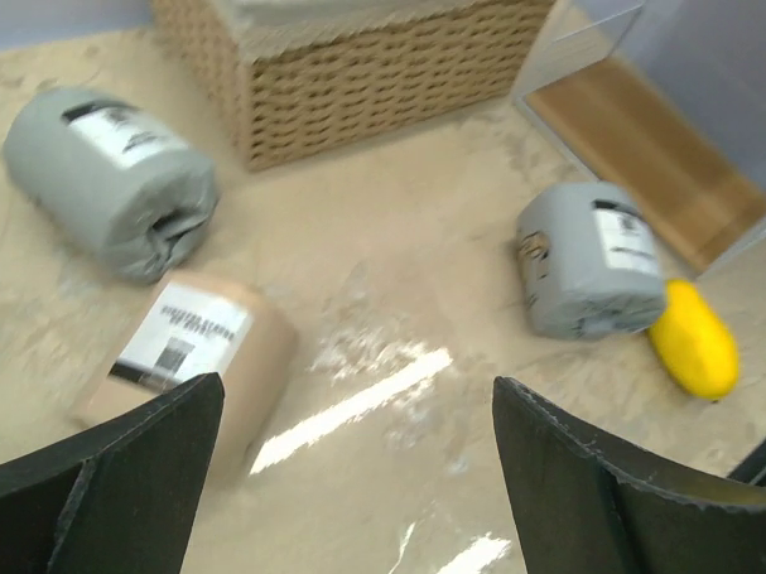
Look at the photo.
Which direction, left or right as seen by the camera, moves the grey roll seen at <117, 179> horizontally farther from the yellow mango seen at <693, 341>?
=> Left
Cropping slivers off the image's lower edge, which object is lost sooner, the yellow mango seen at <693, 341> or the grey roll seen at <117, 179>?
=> The yellow mango
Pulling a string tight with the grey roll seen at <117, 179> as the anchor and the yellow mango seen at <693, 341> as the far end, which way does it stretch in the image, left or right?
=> Right
